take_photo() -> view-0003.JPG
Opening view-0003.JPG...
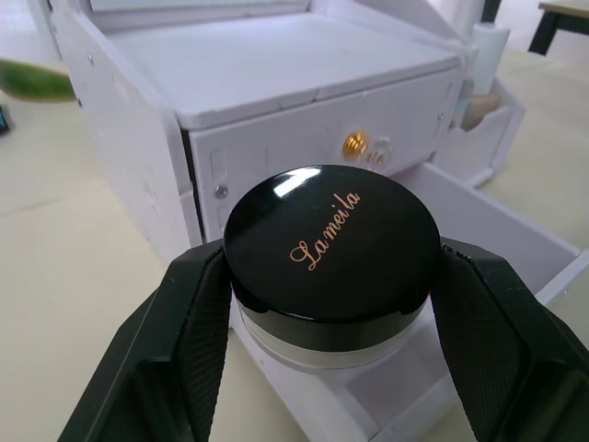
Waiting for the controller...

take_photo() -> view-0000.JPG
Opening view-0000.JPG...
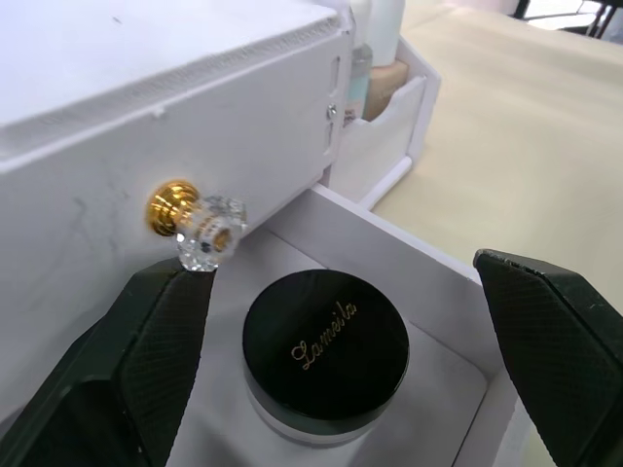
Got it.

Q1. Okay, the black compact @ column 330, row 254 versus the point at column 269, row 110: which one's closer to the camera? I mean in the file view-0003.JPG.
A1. The black compact @ column 330, row 254.

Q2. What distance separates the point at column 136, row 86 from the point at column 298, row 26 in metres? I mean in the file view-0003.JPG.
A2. 0.16 meters.

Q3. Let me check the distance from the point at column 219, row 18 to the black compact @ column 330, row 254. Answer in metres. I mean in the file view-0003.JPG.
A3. 0.25 meters.

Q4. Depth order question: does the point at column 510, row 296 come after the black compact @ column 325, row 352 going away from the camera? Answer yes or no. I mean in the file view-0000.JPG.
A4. No.

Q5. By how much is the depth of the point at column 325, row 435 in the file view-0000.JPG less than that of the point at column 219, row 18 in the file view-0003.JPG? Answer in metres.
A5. 0.17 meters.

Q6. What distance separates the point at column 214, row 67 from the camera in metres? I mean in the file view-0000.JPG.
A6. 0.09 meters.

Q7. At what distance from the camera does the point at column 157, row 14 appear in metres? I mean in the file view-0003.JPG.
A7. 0.25 meters.

